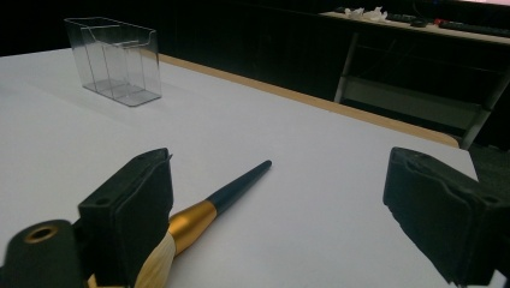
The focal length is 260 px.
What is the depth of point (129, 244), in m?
0.07
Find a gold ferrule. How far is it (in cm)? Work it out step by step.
Position in the image: (190, 222)
Edges: (181, 211), (199, 236)
Size in the image = sqrt((199 - 181)**2 + (236 - 211)**2) = 31 px
Real size ~ 2.3 cm
Depth = focal length * real size / size in the image = 260 * 2.3 / 31 = 19.3 cm
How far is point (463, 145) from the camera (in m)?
1.49
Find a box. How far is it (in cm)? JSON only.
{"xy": [101, 57], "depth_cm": 36.0}
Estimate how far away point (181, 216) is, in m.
0.19
